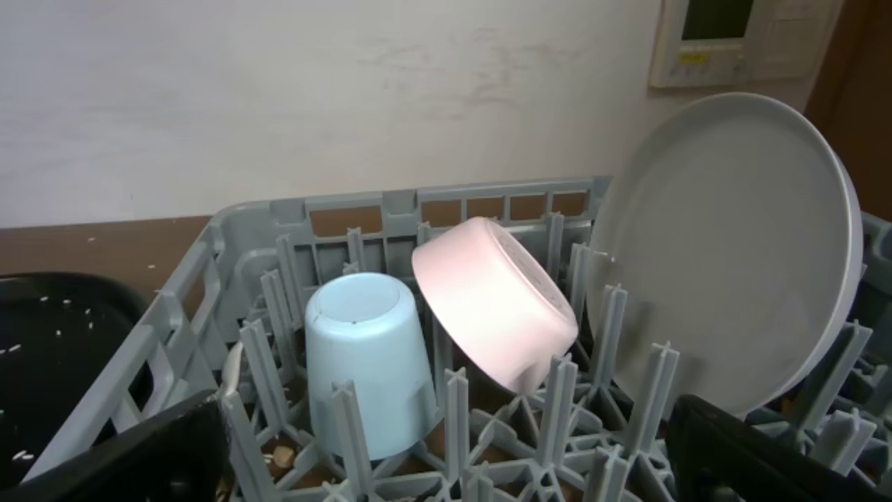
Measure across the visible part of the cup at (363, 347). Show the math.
Physical size ≈ 10.7 cm
Endpoints: (353, 273), (380, 459)
Size in the image = sqrt((380 - 353)^2 + (459 - 273)^2) = 188 px
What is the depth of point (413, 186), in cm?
63.2
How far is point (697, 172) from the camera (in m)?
0.288
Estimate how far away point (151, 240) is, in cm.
55.2
